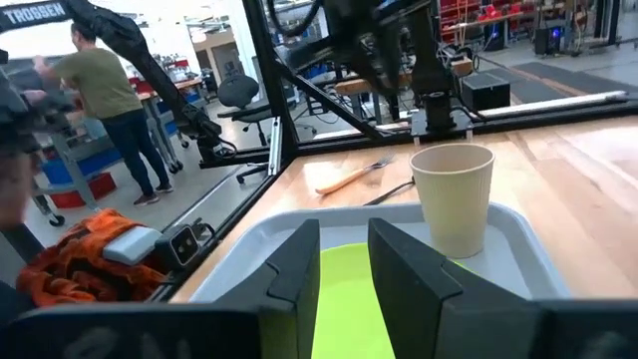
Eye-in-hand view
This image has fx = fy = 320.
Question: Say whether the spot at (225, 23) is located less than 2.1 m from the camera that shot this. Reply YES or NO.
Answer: NO.

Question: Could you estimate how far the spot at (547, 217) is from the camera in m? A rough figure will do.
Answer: About 0.4 m.

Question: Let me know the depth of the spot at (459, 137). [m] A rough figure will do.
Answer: About 0.7 m.

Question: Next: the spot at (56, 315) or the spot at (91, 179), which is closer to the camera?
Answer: The spot at (56, 315).

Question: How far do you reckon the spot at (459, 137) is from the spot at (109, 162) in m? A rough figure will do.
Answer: About 3.7 m.

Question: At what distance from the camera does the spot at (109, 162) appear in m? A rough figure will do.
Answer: About 3.4 m.

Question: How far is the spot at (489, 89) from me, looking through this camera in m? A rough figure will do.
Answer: About 2.2 m.

